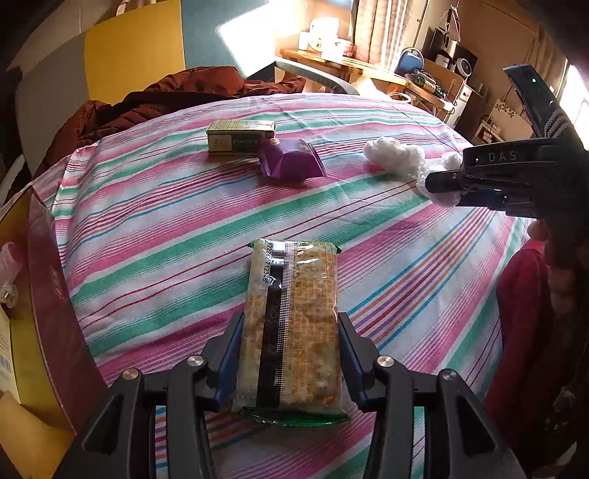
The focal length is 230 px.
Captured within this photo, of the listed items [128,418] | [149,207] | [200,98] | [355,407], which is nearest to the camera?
[128,418]

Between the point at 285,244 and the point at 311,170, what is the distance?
0.102 m

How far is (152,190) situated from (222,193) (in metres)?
0.073

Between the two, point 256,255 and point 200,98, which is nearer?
point 256,255

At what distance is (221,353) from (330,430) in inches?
3.03

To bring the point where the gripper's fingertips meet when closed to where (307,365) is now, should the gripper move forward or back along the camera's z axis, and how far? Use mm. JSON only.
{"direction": "back", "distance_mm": 36}

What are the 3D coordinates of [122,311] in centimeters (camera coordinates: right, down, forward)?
(-11.0, 3.5, 11.7)

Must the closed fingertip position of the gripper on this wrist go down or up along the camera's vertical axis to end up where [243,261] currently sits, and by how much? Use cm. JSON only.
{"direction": "up", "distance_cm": 3.2}

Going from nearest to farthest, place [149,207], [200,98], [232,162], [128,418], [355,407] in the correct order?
[128,418]
[355,407]
[149,207]
[232,162]
[200,98]

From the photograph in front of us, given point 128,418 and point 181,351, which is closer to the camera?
point 128,418

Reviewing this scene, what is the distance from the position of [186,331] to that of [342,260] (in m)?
0.115

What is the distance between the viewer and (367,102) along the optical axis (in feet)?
1.328

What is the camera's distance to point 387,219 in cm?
19.6

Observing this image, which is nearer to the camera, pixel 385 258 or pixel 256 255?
pixel 256 255

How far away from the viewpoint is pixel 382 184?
22.7cm

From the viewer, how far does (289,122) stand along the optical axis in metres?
0.283

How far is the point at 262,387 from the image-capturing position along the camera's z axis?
8.9cm

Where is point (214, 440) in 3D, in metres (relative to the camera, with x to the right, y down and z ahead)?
(-0.040, 0.096, 0.085)

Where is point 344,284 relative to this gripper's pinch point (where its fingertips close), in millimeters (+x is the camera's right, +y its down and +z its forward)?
(38, -16, 20)

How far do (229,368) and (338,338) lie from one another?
53 millimetres

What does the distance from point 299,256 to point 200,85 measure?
480mm

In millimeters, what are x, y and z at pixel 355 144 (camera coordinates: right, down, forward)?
(90, -154, 272)

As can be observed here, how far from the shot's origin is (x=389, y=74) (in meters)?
0.743

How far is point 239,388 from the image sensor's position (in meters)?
0.089

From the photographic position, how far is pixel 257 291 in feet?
0.381

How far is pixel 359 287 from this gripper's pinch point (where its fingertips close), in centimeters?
5.5

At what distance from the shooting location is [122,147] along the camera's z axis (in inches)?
8.68
